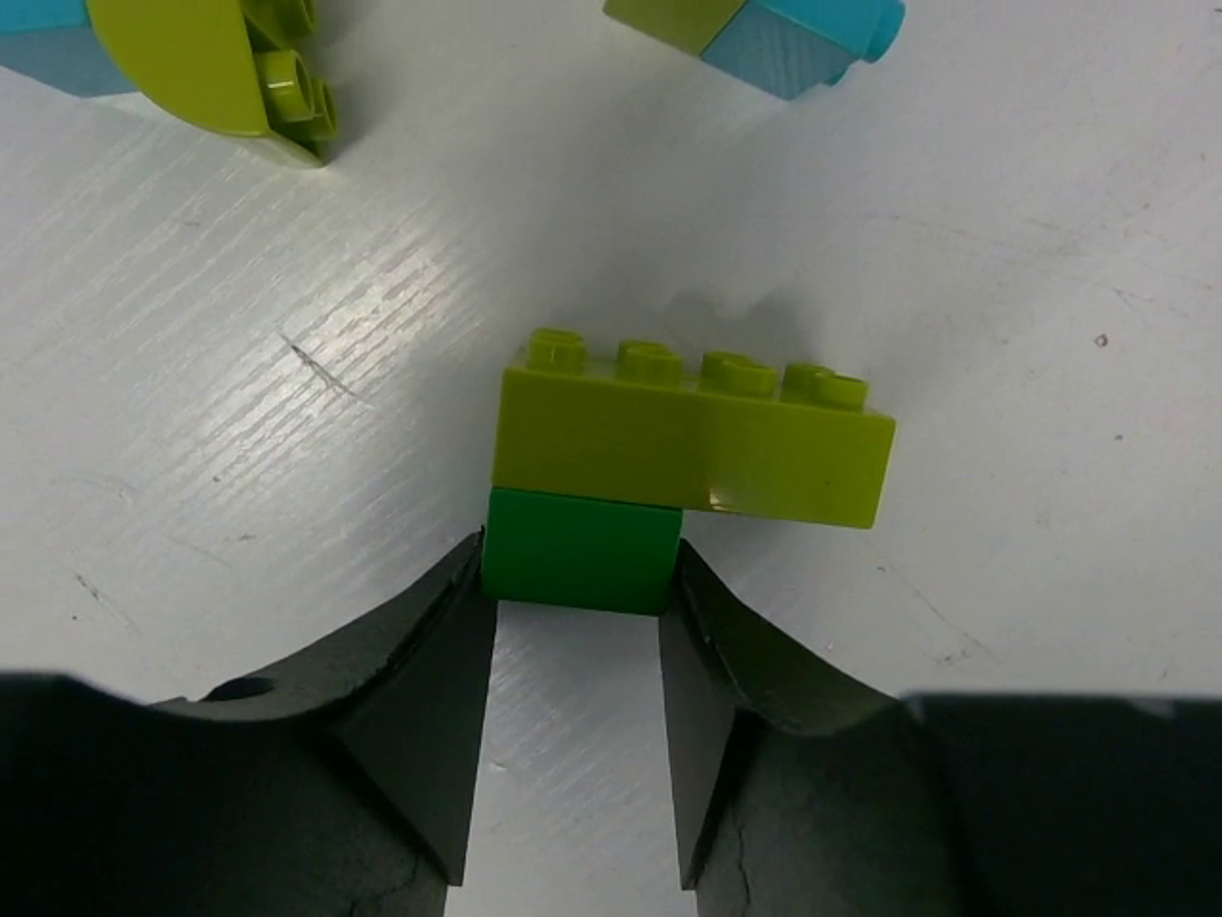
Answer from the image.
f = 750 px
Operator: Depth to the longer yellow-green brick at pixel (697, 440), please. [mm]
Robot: 120 millimetres
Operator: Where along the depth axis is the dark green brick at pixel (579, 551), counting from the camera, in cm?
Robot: 12.4 centimetres
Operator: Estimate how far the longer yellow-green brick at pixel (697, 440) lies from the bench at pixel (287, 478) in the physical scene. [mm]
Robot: 81 millimetres
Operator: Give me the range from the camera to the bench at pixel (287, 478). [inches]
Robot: 5.7 inches
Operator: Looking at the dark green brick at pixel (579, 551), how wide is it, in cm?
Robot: 1.9 centimetres
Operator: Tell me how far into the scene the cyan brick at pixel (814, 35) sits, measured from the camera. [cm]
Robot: 10.9 centimetres
